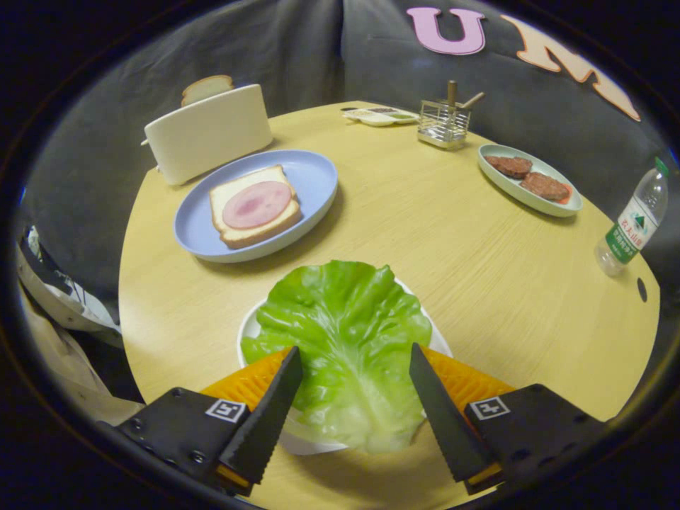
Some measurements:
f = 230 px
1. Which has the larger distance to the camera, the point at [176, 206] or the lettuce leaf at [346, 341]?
the point at [176, 206]
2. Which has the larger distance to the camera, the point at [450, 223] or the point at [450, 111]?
the point at [450, 111]
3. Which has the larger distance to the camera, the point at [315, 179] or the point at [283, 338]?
the point at [315, 179]
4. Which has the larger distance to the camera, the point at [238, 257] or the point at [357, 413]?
the point at [238, 257]
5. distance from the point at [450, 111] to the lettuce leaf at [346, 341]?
about 0.413 metres
